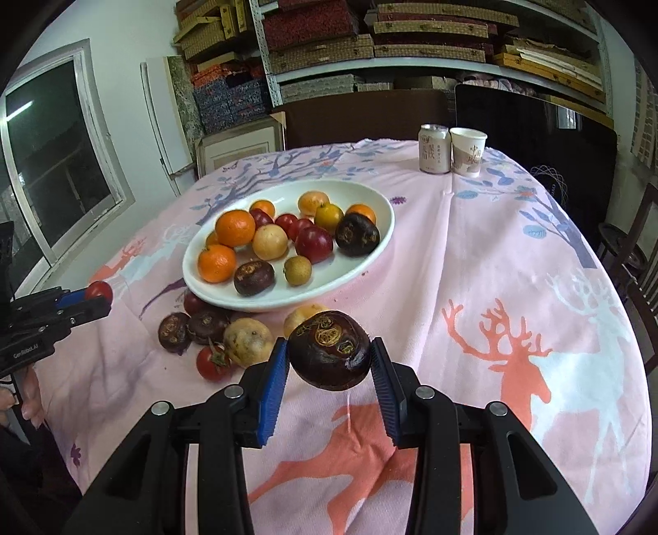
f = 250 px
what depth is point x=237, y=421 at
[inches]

About 2.6 in

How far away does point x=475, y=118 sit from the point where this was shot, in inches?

About 31.4 in

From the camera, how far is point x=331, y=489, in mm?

About 113 mm

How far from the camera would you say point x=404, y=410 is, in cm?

About 7.3 cm

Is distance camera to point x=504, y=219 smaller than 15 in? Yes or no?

Yes

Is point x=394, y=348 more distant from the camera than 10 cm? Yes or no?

Yes

